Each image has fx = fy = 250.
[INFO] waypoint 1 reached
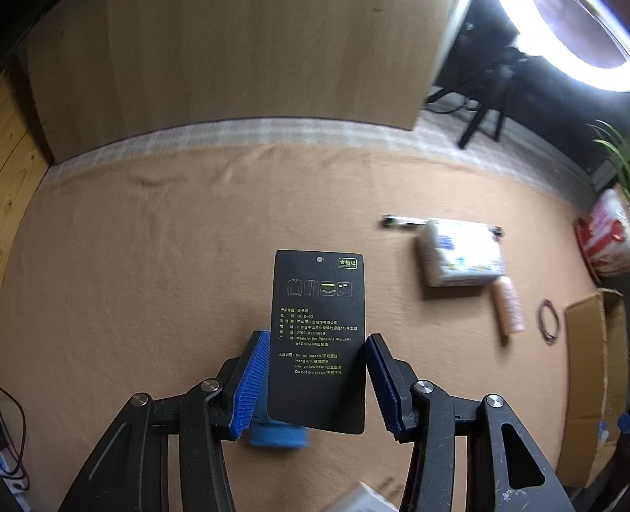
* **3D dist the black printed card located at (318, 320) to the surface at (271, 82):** 0.26 m
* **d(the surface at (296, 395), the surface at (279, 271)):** 0.07 m
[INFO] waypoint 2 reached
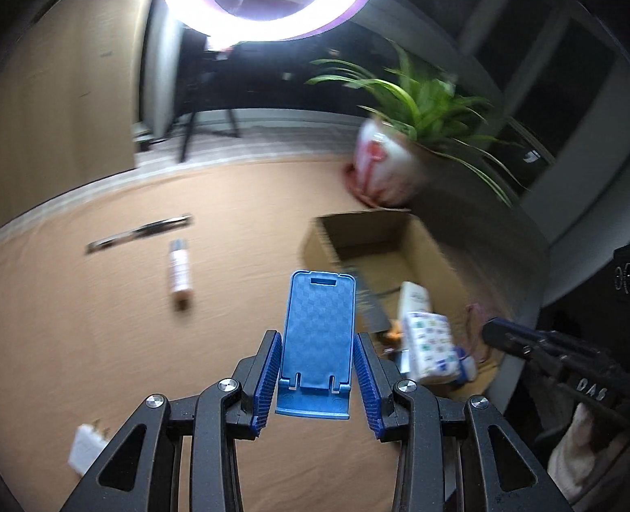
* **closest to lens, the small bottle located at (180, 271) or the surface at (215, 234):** the small bottle located at (180, 271)
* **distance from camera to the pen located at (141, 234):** 0.26 m
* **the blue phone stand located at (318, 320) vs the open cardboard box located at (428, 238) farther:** the open cardboard box
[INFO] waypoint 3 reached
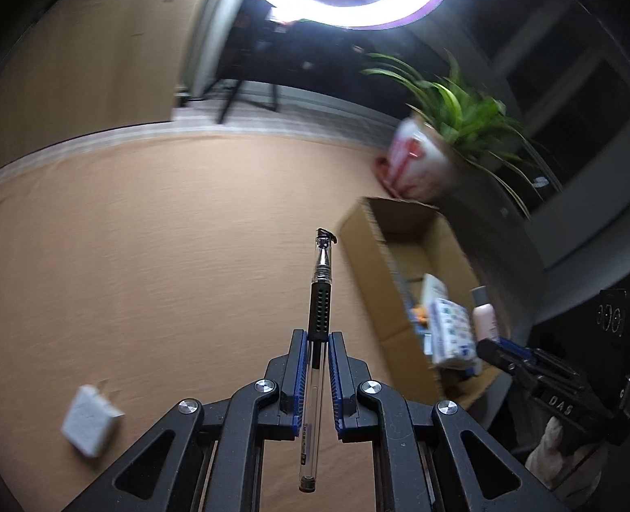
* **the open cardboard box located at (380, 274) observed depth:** 0.25 m
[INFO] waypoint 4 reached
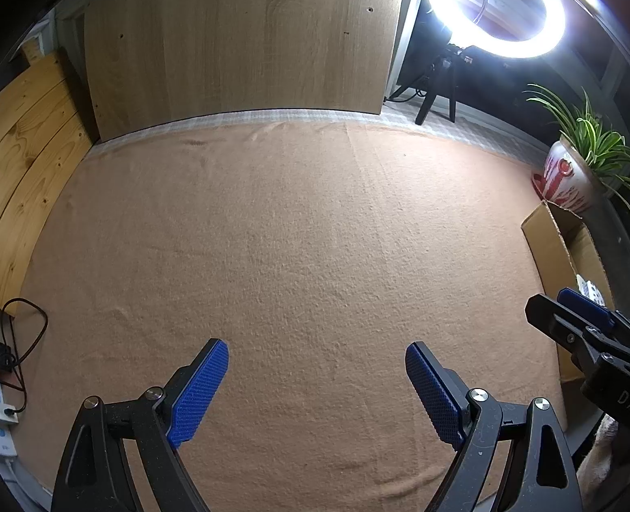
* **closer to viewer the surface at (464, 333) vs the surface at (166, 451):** the surface at (166, 451)
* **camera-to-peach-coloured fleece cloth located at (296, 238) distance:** 0.24 m
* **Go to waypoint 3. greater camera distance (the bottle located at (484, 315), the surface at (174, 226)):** the surface at (174, 226)
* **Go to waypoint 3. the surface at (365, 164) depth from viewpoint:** 0.47 m
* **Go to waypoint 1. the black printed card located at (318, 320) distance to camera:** 0.12 m
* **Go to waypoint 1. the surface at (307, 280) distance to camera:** 0.13 m
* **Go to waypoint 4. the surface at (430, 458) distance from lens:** 0.14 m
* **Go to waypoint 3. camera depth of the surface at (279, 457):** 0.16 m
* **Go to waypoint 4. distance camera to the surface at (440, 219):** 0.28 m
